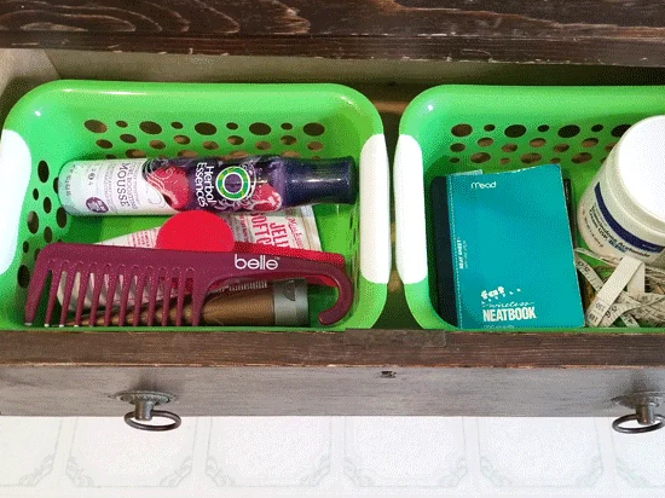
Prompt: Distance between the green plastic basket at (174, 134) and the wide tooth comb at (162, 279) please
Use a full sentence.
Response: The Euclidean distance from the green plastic basket at (174, 134) to the wide tooth comb at (162, 279) measures 13 cm.

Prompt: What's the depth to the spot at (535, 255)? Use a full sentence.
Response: The camera is separated from the spot at (535, 255) by 79 cm.

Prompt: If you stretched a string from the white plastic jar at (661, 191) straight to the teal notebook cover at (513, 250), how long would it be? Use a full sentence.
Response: Measured in 3D, the distance from the white plastic jar at (661, 191) to the teal notebook cover at (513, 250) is 13 cm.

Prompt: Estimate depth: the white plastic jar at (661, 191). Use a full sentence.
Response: The z-distance from the camera to the white plastic jar at (661, 191) is 72 cm.

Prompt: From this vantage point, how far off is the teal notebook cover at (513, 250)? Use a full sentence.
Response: From where the picture was taken, the teal notebook cover at (513, 250) is about 79 cm away.

